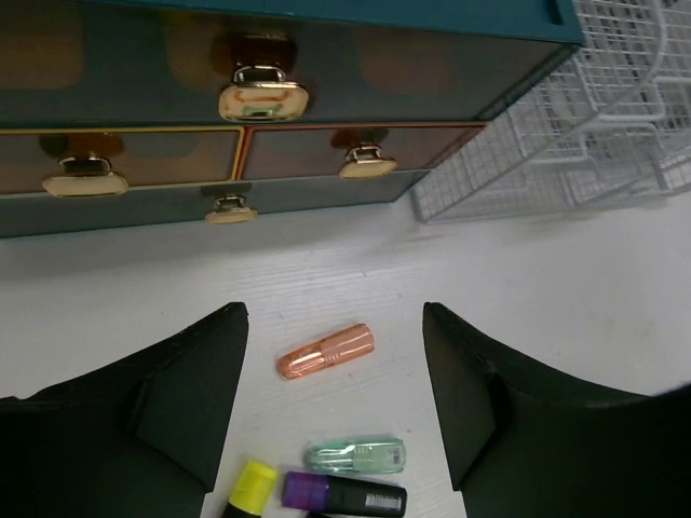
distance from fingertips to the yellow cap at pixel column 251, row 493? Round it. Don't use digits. Twenty-three centimetres.
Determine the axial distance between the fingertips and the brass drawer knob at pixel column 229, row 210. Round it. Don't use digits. Fifteen centimetres.
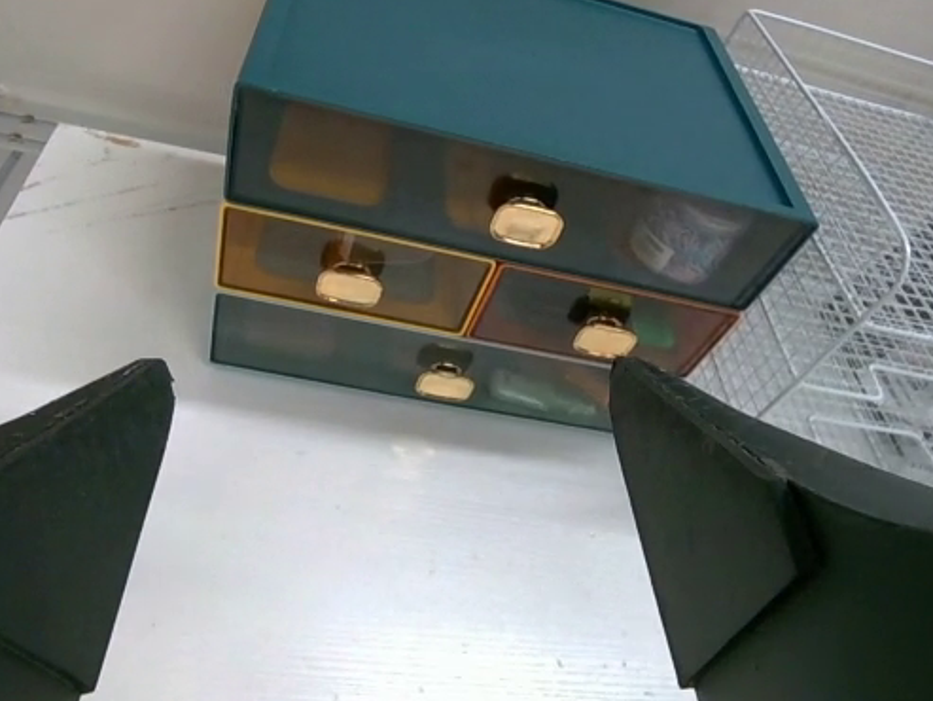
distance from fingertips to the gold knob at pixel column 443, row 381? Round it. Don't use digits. Thirty-six centimetres.
